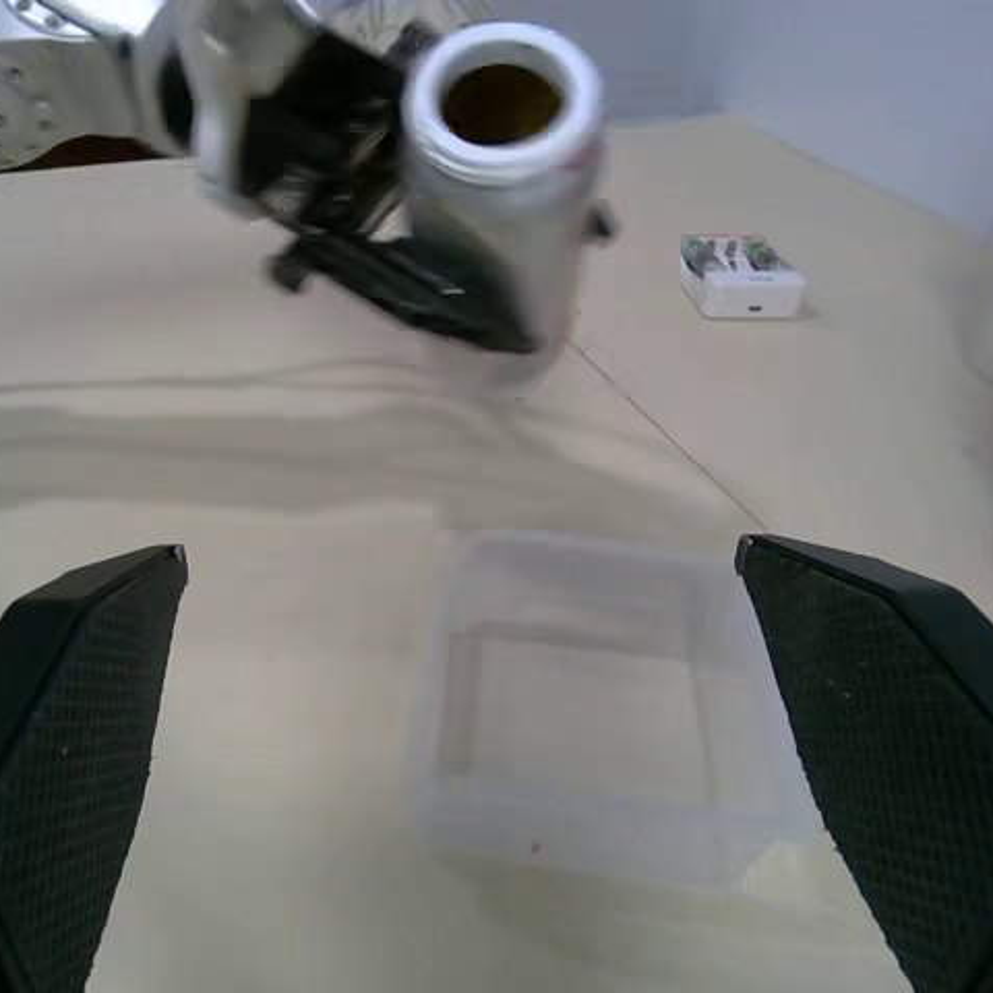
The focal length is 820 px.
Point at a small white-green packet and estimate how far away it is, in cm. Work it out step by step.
Position in the image: (745, 272)
Endpoints: (681, 277), (803, 277)
Size in the image = 803 - 681 = 122 px
Real size ~ 7.7 cm
Depth = focal length * real size / size in the image = 820 * 7.7 / 122 = 51.8 cm
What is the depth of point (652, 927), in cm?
24.1
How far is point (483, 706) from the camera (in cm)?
30.1
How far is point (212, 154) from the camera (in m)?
0.230
